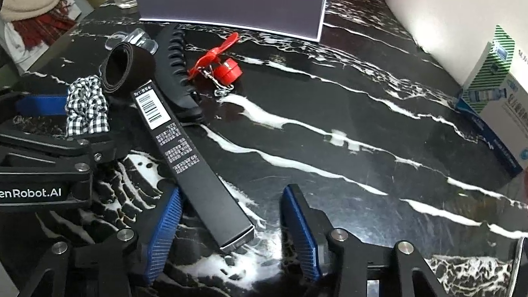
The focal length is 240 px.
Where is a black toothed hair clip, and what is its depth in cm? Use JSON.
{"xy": [176, 72], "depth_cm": 17.6}
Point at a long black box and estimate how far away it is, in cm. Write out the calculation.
Location: (187, 159)
Opposite edges: (174, 177), (203, 158)
Apparent size = sqrt((203 - 174)**2 + (177 - 158)**2) = 35 px
Physical size ~ 1.8 cm
Depth = focal length * physical size / apparent size = 240 * 1.8 / 35 = 12.3 cm
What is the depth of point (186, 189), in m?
0.108
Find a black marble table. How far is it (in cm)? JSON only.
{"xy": [352, 140], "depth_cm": 14.6}
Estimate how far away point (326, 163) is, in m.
0.138
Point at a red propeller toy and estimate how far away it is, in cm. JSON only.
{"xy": [216, 64], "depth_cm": 17.3}
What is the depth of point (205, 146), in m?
0.152
